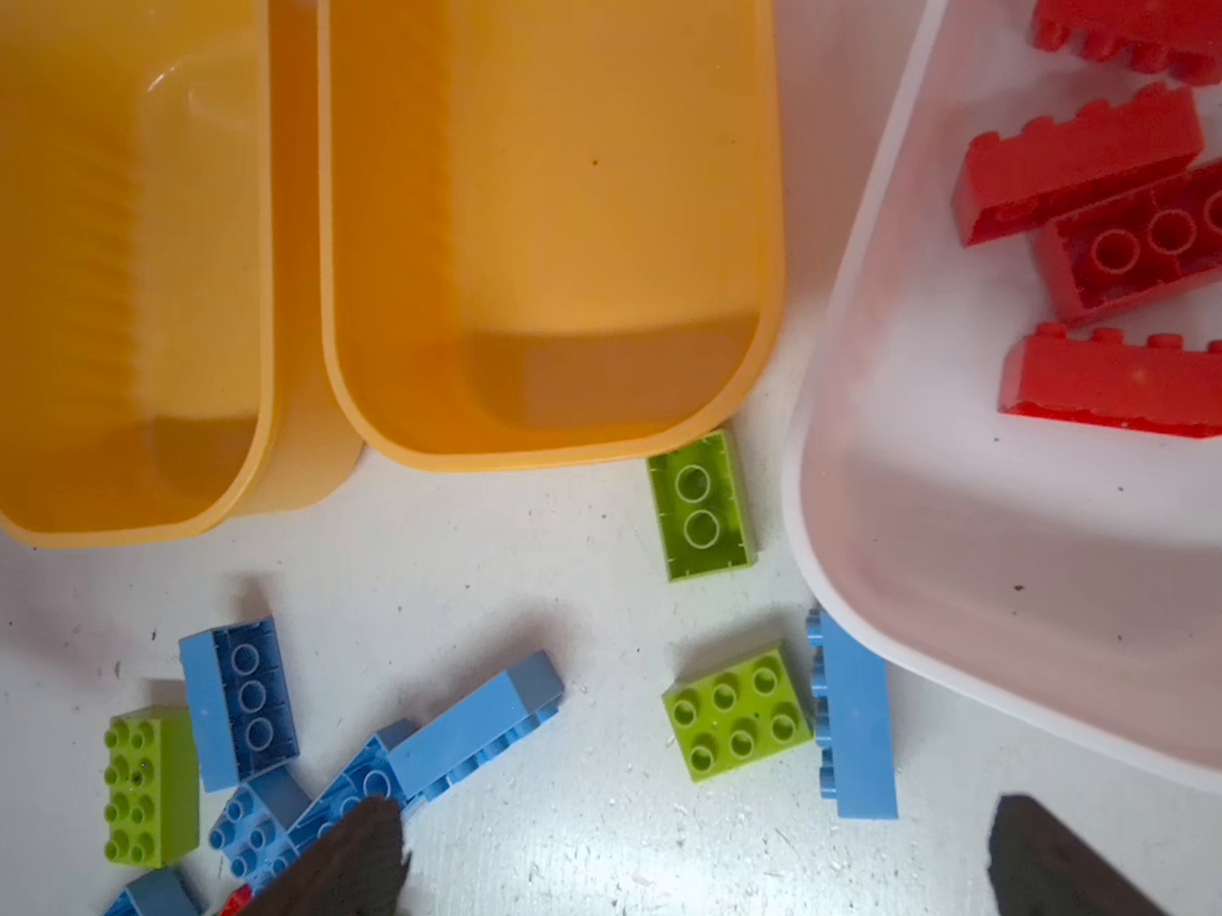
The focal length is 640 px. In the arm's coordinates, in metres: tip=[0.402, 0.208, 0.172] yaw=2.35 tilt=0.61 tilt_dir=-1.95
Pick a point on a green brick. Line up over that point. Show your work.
Green brick: at (734, 713)
Going straight down, the gripper lands at: (793, 641)
Gap right in the image ≈ -0.020 m
Gap up in the image ≈ -0.022 m
Image right, in the arm's axes = (cos(yaw), sin(yaw)) = (cos(2.35), sin(2.35)) = (-0.703, 0.711)
Image up, in the arm's axes = (-sin(yaw), cos(yaw)) = (-0.711, -0.703)
Move = gap right × image right + gap up × image up = -0.020 × (-0.703, 0.711) + (-0.022) × (-0.711, -0.703) = (0.030, 0.001) m
Goal = tip + move = (0.402, 0.208) + (0.030, 0.001) = (0.432, 0.209) m
Distance to move = √(0.030² + 0.001²) = 0.030 m
Lined up before the move (within 0.02 m)? 0.030 ≥ 0.02, so no
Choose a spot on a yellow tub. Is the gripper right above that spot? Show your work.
Yellow tub: at (550, 130)
Going straight down, the gripper lands at: (793, 641)
Gap right in the image ≈ -0.099 m
Gap up in the image ≈ 0.202 m
Image right, in the arm's axes = (cos(yaw), sin(yaw)) = (cos(2.35), sin(2.35)) = (-0.703, 0.711)
Image up, in the arm's axes = (-sin(yaw), cos(yaw)) = (-0.711, -0.703)
Move = gap right × image right + gap up × image up = -0.099 × (-0.703, 0.711) + 0.202 × (-0.711, -0.703) = (-0.074, -0.212) m
Goal = tip + move = (0.402, 0.208) + (-0.074, -0.212) = (0.328, -0.004) m
Distance to move = √((-0.074)² + (-0.212)²) = 0.225 m
Lined up (within 0.02 m)? 0.225 ≥ 0.02, so no
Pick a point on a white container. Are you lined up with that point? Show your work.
White container: at (1207, 603)
Going straight down, the gripper lands at: (793, 641)
Gap right in the image ≈ 0.136 m
Gap up in the image ≈ 0.017 m
Image right, in the arm's axes = (cos(yaw), sin(yaw)) = (cos(2.35), sin(2.35)) = (-0.703, 0.711)
Image up, in the arm's axes = (-sin(yaw), cos(yaw)) = (-0.711, -0.703)
Move = gap right × image right + gap up × image up = 0.136 × (-0.703, 0.711) + 0.017 × (-0.711, -0.703) = (-0.108, 0.085) m
Goal = tip + move = (0.402, 0.208) + (-0.108, 0.085) = (0.294, 0.293) m
Distance to move = √((-0.108)² + 0.085²) = 0.137 m
Lined up (within 0.02 m)? 0.137 ≥ 0.02, so no
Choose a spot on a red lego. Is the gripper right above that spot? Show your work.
Red lego: at (1188, 15)
Going straight down, the gripper lands at: (793, 641)
Gap right in the image ≈ 0.125 m
Gap up in the image ≈ 0.183 m
Image right, in the arm's axes = (cos(yaw), sin(yaw)) = (cos(2.35), sin(2.35)) = (-0.703, 0.711)
Image up, in the arm's axes = (-sin(yaw), cos(yaw)) = (-0.711, -0.703)
Move = gap right × image right + gap up × image up = 0.125 × (-0.703, 0.711) + 0.183 × (-0.711, -0.703) = (-0.218, -0.040) m
Goal = tip + move = (0.402, 0.208) + (-0.218, -0.040) = (0.184, 0.168) m
Distance to move = √((-0.218)² + (-0.040)²) = 0.222 m
Lined up (within 0.02 m)? 0.222 ≥ 0.02, so no
